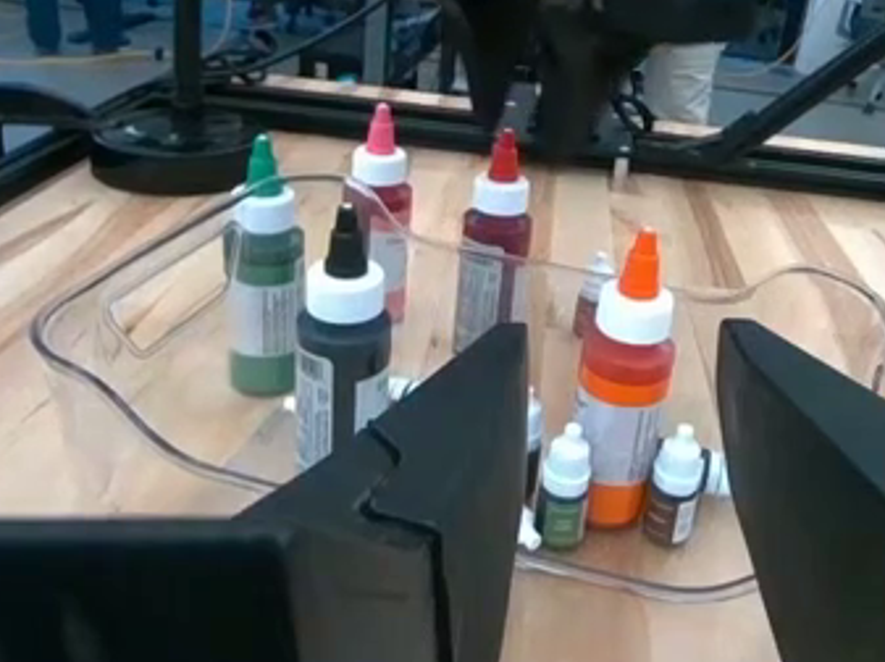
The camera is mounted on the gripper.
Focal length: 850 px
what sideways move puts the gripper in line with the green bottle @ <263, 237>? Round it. left by 14 cm
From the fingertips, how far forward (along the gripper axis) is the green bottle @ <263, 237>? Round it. 24 cm
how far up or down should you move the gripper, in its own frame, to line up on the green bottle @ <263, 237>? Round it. down by 8 cm
